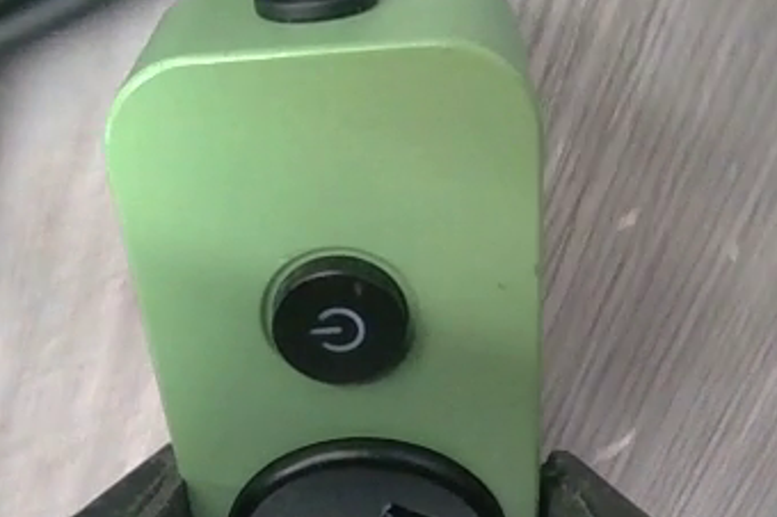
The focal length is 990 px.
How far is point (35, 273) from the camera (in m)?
0.208
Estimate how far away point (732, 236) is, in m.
0.192
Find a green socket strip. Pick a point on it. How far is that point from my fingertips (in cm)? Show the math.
Where the fingertips would meet: at (365, 468), depth ≈ 14.9 cm
Green socket strip: at (321, 142), depth ≈ 9.8 cm
Forward = object depth − fingertip depth = 9.8 − 14.9 = -5.1 cm
Right of the fingertips ≈ -0.3 cm
Down from the fingertips ≈ -3.8 cm
Straight-line distance = √(forward² + right² + down²) = √((-5.1)² + (-0.3)² + (-3.8)²) = 6.4 cm
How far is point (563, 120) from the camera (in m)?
0.187
